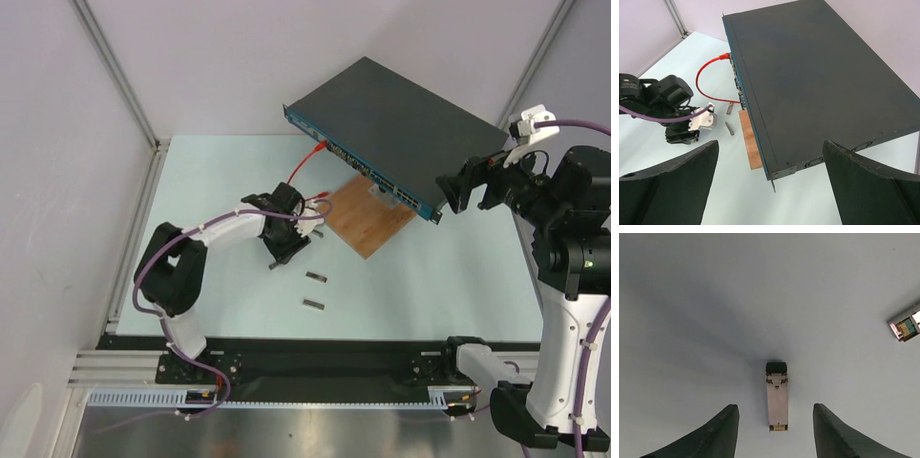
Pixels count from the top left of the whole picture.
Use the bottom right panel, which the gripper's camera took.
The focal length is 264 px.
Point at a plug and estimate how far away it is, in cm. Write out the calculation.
Position in the image: (777, 397)
Opposite edges: (767, 396), (787, 396)
Size in the image = 787 - 767 = 20 px
Real size ~ 1.3 cm
Distance from the camera = focal length * real size / size in the image = 264 * 1.3 / 20 = 17.2 cm
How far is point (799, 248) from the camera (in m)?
0.131
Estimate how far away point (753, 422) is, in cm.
19.6
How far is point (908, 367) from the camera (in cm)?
16.8
